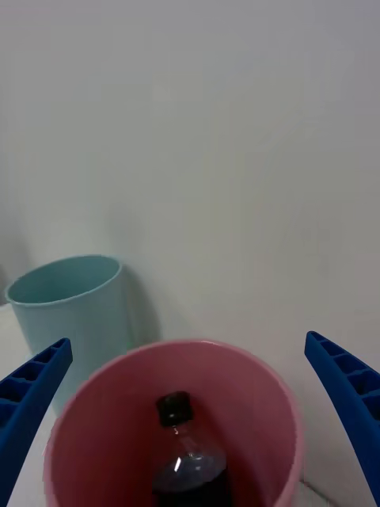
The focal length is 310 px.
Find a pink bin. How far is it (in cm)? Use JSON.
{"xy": [262, 396], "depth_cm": 24.1}
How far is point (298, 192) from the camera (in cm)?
25.8
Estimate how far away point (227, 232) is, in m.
0.328
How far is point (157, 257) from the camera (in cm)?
43.5
